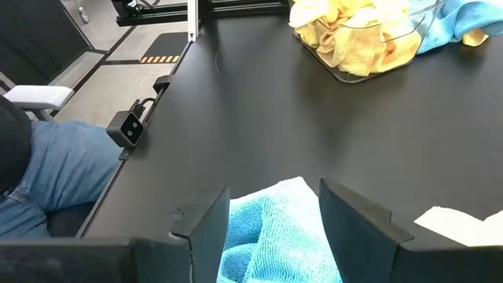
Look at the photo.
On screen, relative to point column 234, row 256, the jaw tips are higher.
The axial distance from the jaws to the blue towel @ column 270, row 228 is 3.8 cm.
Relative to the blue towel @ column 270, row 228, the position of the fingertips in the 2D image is higher.
